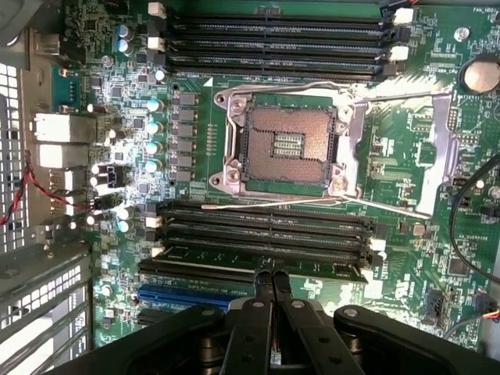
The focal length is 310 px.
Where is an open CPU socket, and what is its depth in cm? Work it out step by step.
Location: (284, 144)
Endpoints: (330, 196), (339, 85)
Size in the image = √((339 − 330)² + (196 − 85)²) = 111 px
Real size ≈ 7.1 cm
Depth = focal length × real size / size in the image = 310 × 7.1 / 111 = 19.8 cm
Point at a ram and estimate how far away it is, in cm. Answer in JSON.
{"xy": [261, 262], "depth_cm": 21.4}
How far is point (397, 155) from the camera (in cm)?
19.8
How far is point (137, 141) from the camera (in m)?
0.218
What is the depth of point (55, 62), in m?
0.206
